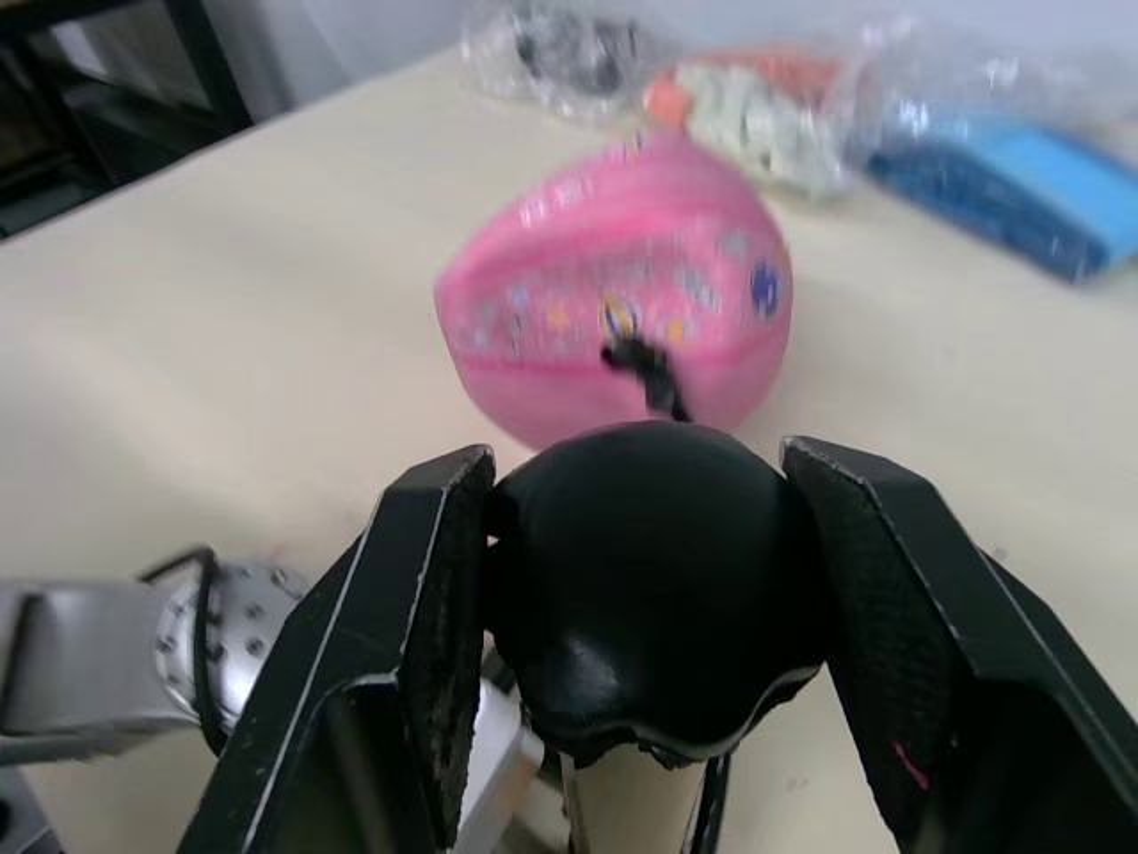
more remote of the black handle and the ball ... The ball.
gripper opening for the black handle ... 1.6 inches.
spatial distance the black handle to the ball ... 9.4 inches.
